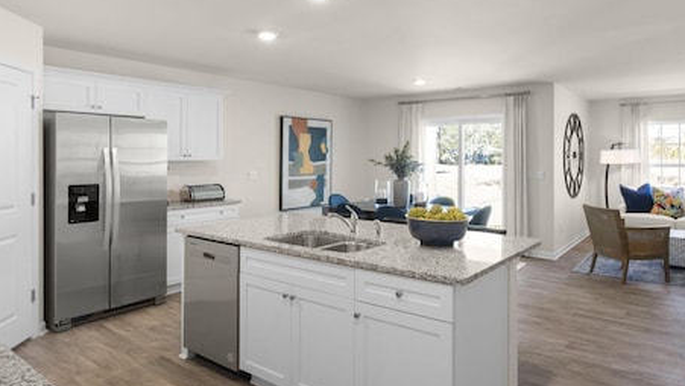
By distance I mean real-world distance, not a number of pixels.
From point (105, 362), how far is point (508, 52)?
4142 millimetres

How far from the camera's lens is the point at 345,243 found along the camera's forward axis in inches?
111

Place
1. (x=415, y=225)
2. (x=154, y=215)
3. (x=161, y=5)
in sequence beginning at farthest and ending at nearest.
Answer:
(x=154, y=215), (x=161, y=5), (x=415, y=225)

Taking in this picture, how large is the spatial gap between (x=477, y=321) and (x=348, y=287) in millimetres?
637

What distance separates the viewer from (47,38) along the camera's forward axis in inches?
162

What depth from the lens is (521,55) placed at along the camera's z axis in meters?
4.36

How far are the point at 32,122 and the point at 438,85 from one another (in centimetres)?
457

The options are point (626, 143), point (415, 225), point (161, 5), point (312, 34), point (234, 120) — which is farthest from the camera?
point (626, 143)

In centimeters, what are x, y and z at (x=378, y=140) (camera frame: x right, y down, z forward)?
(64, -90, 778)

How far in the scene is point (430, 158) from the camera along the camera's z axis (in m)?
7.41

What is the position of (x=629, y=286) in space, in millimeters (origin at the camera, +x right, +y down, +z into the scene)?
(3069, 997, 4678)

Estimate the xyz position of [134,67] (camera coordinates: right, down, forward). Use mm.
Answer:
(-2151, -1318, 5011)

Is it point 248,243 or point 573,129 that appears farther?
point 573,129

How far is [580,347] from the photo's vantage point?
3.29 meters

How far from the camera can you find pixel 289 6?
314 cm

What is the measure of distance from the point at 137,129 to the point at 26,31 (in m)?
1.06

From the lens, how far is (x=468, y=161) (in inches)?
277

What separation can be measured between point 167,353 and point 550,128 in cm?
516

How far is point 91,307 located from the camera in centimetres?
407

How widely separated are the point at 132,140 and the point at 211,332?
6.75ft

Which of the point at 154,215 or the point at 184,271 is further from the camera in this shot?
the point at 154,215

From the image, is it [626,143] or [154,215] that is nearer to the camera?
[154,215]

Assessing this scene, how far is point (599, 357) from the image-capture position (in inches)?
122
